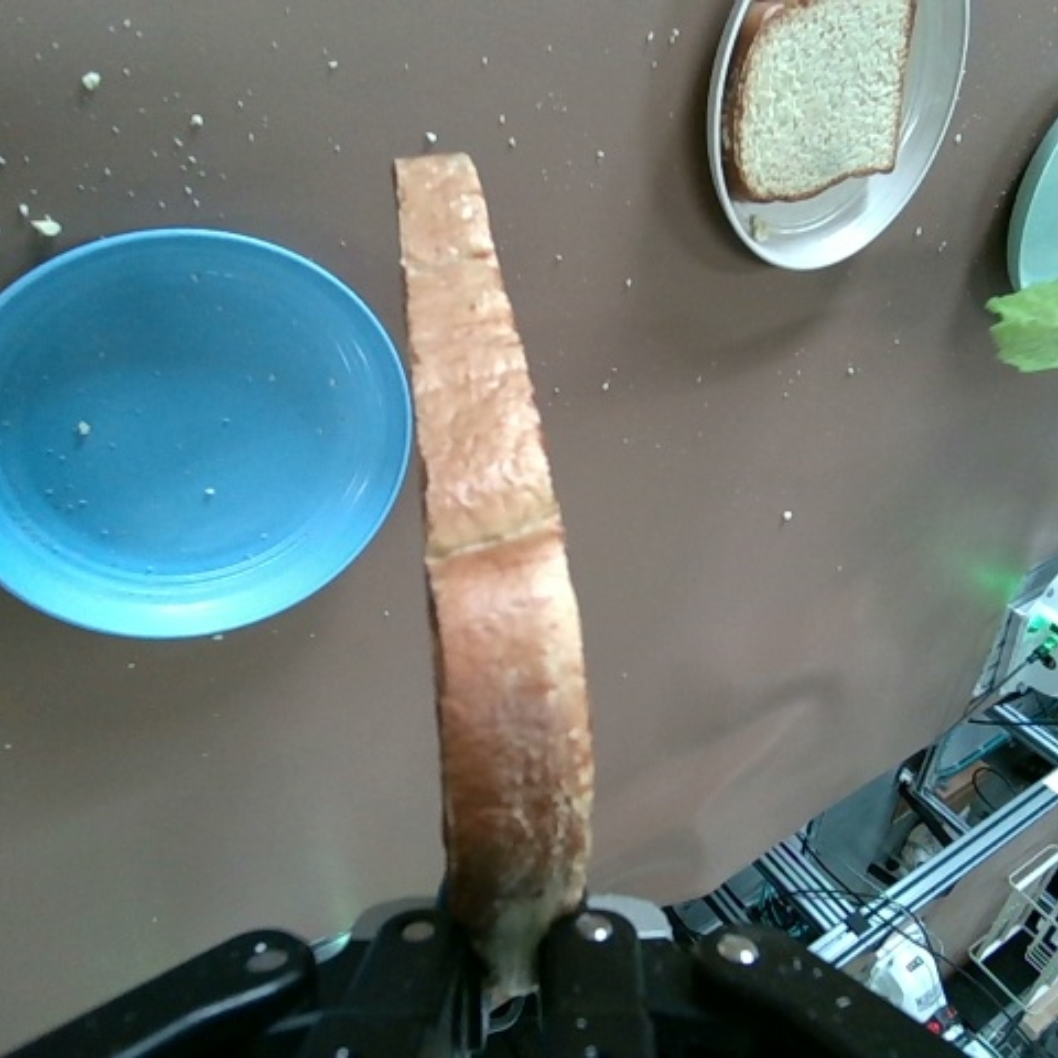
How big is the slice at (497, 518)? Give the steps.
Real span ≈ 12.9 cm
Opposite edges: (472, 167), (531, 989)
Span in pixels = √((531 - 472)² + (989 - 167)²) = 824 px
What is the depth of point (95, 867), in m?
0.493
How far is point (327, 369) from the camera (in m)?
0.409
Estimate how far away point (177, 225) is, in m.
0.350
